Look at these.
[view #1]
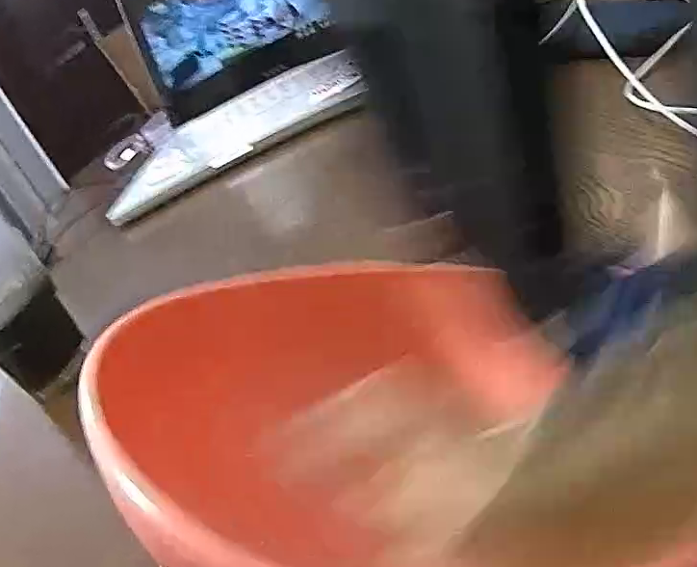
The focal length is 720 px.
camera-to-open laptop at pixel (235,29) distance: 0.830 metres.
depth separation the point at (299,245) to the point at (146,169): 0.366 metres.
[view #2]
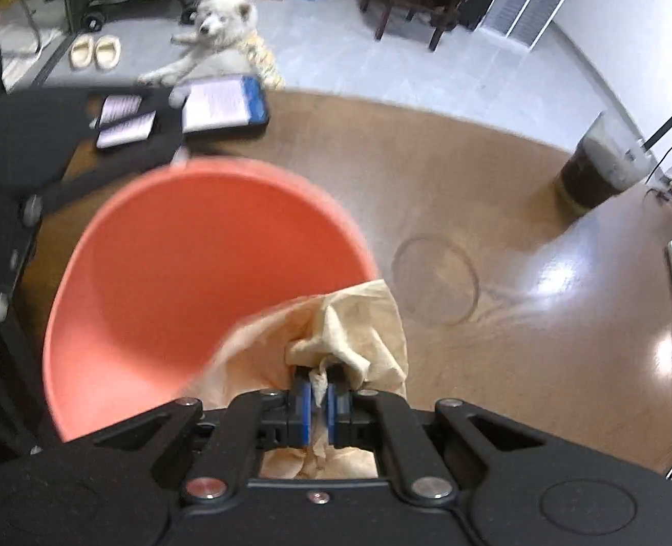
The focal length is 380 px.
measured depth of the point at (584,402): 0.279 metres.
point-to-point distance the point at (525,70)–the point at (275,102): 2.600 metres.
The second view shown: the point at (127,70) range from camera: 1.345 metres.
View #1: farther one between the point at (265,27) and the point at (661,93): The point at (265,27).
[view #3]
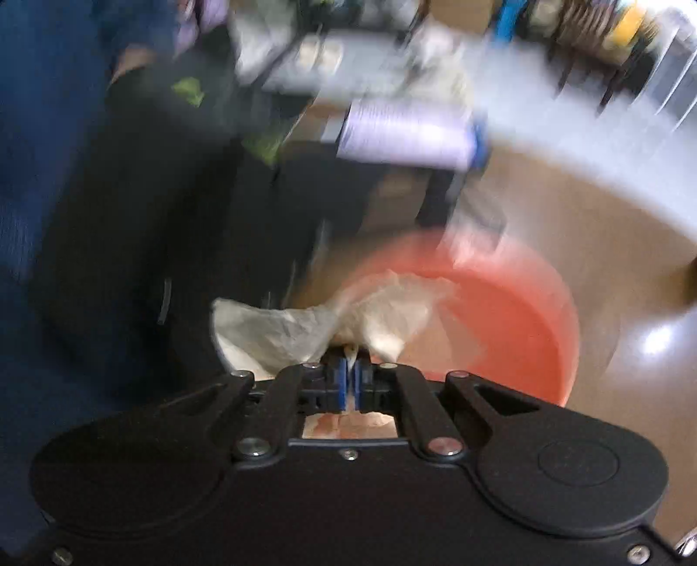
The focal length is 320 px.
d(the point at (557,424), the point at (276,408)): 0.065 metres.
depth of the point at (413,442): 0.060 metres.
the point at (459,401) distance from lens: 0.078 metres.
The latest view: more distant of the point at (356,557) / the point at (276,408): The point at (276,408).
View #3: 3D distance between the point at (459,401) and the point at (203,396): 0.068 metres.
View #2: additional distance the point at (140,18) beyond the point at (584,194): 1.173 metres.
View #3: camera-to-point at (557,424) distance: 0.056 metres.
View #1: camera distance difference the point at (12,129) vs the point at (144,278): 3.149 metres.
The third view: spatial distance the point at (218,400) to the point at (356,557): 0.056 metres.
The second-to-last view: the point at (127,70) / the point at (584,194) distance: 1.740 metres.
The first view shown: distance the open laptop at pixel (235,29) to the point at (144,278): 0.396 metres.
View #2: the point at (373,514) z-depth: 0.049 metres.
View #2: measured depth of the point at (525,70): 2.159 metres.
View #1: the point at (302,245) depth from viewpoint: 0.458 metres.
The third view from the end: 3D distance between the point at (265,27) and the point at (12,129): 3.467 metres.
